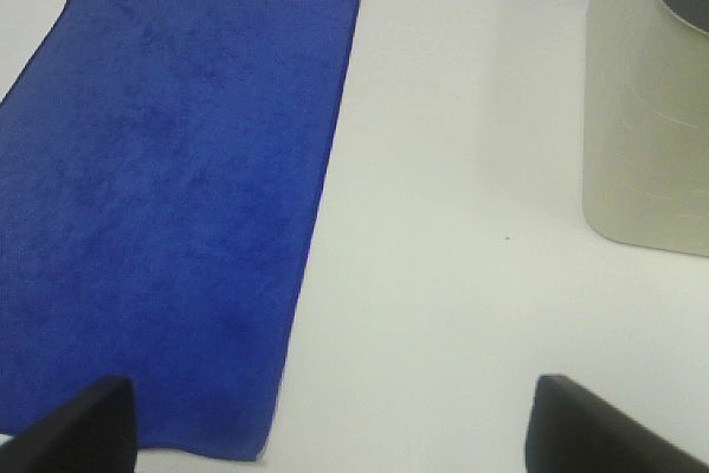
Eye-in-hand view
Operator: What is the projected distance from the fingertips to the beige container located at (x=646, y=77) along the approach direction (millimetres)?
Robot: 265mm
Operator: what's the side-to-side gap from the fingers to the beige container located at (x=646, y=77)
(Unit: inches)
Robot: right: 7.6in
